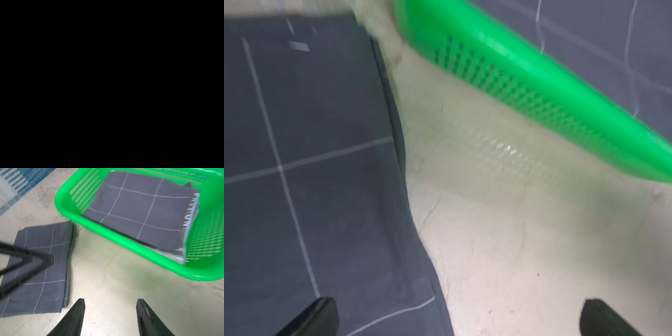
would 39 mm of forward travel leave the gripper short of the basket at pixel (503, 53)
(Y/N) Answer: Y
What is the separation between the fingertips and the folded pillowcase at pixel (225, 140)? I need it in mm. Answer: 147
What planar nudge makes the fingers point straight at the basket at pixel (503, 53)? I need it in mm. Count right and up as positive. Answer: +16, +79
